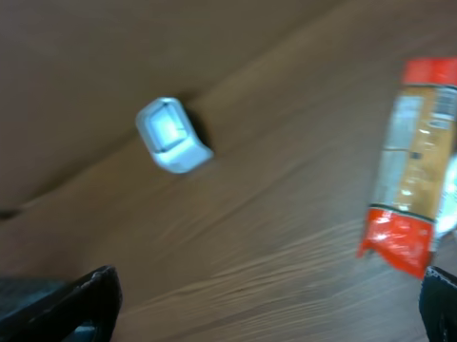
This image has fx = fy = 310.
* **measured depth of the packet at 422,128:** 402 millimeters
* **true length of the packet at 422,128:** 287 millimeters
